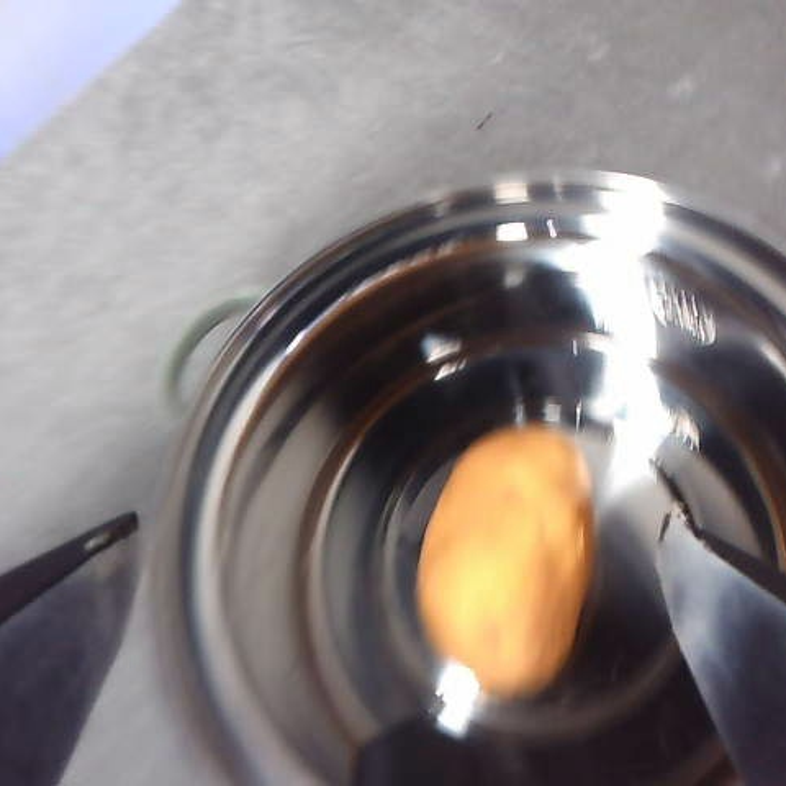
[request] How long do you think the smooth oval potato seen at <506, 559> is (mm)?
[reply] 94
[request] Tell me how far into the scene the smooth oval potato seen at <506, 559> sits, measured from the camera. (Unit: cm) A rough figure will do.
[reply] 25
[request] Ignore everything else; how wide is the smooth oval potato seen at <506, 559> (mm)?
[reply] 60
